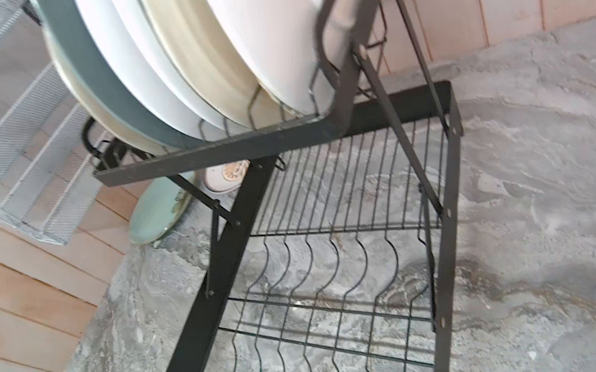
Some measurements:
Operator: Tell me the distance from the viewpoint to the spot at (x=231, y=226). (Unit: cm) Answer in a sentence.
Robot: Along the camera's viewing axis, the spot at (x=231, y=226) is 48.3 cm out.
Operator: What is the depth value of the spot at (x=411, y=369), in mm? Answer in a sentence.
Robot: The camera sees the spot at (x=411, y=369) at a depth of 320 mm.
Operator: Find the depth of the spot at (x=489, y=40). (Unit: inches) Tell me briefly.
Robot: The spot at (x=489, y=40) is at a depth of 19.9 in.
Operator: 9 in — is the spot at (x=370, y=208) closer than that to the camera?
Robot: No
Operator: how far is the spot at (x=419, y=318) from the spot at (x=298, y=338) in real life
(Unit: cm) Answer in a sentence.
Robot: The segment joining the spot at (x=298, y=338) and the spot at (x=419, y=318) has a length of 14.7 cm.
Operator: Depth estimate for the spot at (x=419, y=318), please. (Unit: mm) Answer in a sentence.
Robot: The camera sees the spot at (x=419, y=318) at a depth of 320 mm.
